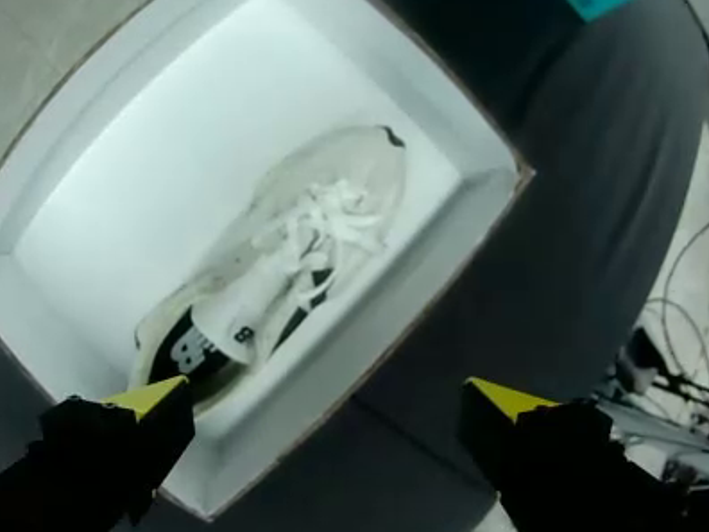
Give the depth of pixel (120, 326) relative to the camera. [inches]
11.6 inches
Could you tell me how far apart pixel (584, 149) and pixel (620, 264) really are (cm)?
17.2 centimetres
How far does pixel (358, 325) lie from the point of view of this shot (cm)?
31.4 centimetres
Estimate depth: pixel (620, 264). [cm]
44.4 centimetres
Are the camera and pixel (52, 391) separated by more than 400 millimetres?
No
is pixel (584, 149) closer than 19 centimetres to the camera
No
